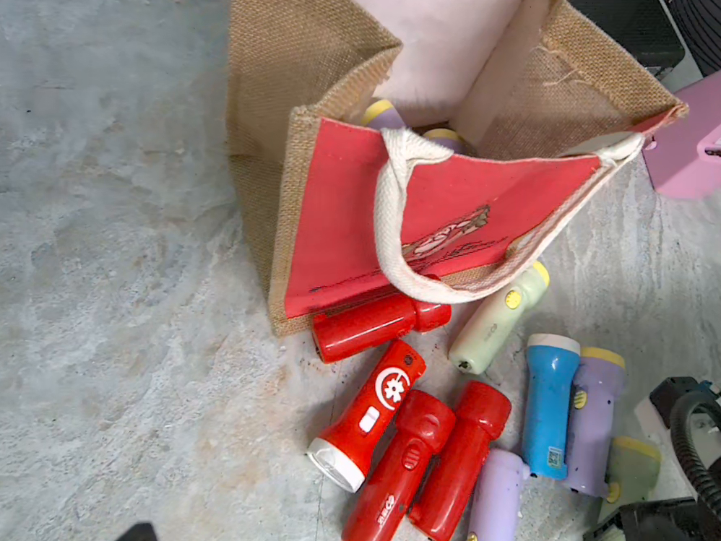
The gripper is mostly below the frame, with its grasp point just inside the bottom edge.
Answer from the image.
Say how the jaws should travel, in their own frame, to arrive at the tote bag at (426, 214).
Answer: Right: 1.8 centimeters / down: 2.2 centimeters / forward: 21.1 centimeters
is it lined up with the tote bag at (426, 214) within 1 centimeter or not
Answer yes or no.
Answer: No
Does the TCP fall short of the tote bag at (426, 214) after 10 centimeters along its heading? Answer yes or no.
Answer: Yes
